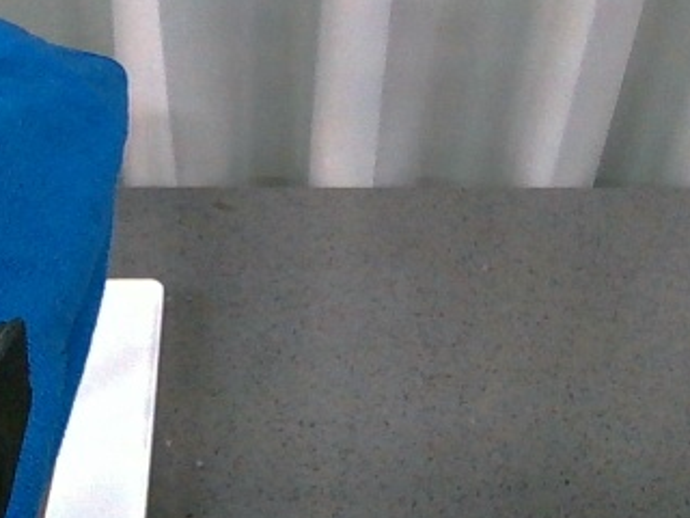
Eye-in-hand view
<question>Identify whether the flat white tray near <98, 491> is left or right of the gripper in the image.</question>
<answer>With the gripper as reference, the flat white tray near <98, 491> sits to the left.</answer>
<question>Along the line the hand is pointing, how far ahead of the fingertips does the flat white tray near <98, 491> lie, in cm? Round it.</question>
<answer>In the pointing direction, the distance still to close between the jaws and the flat white tray near <98, 491> is 21 centimeters.</answer>
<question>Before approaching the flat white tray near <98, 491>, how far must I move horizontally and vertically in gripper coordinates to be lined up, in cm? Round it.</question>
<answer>The in-plane displacement from the gripper axis to the flat white tray near <98, 491> amounts to 10 centimeters to the left and 27 centimeters down.</answer>
